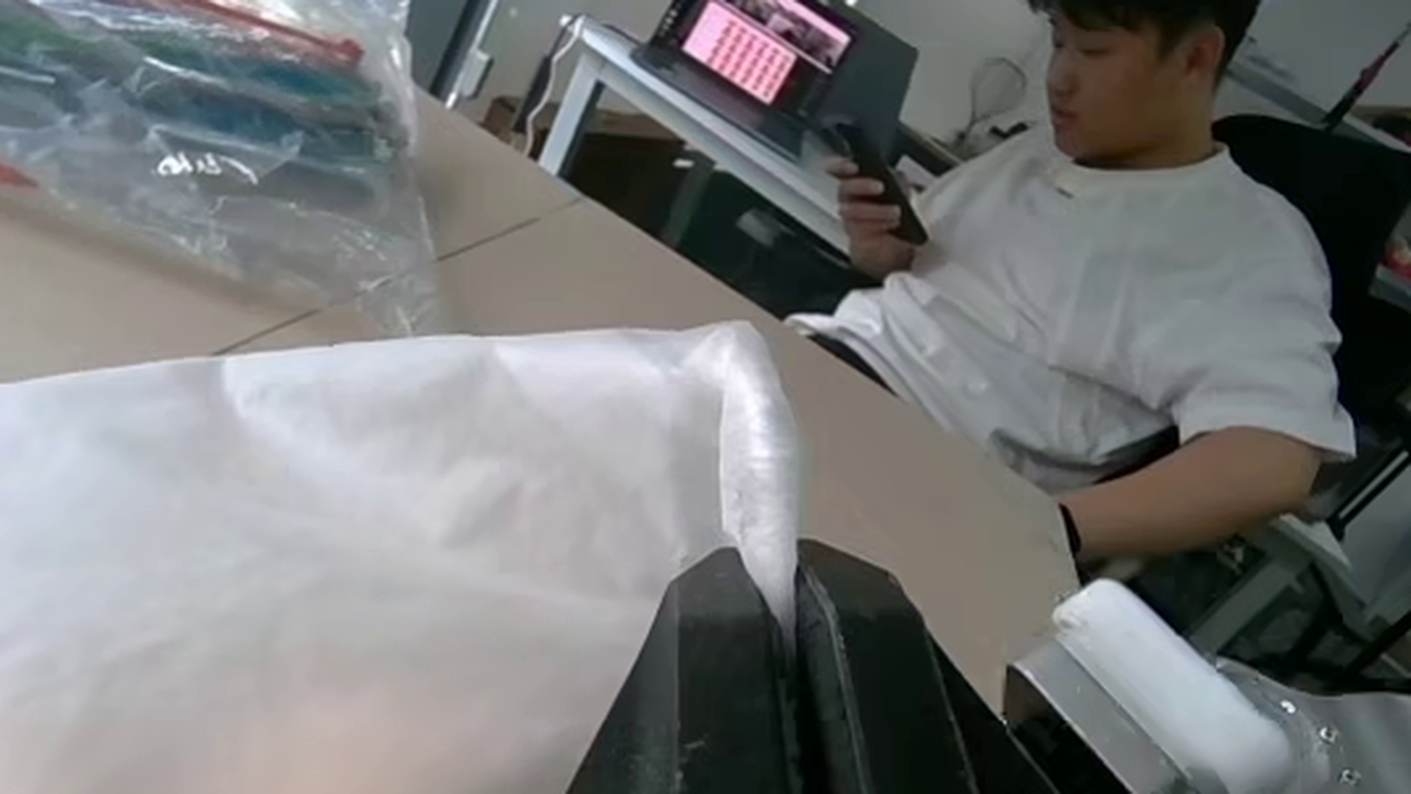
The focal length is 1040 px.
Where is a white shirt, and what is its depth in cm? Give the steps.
Position in the image: (1086, 311)
Edges: (833, 336), (1329, 276)
Size in the image = sqrt((1329 - 833)**2 + (336 - 276)**2) = 500 px
Actual size ~ 48.7 cm
Distance = focal length * actual size / size in the image = 1040 * 48.7 / 500 = 101.3 cm
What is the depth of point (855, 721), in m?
0.066
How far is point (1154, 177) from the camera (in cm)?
107.4
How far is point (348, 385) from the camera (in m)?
0.124
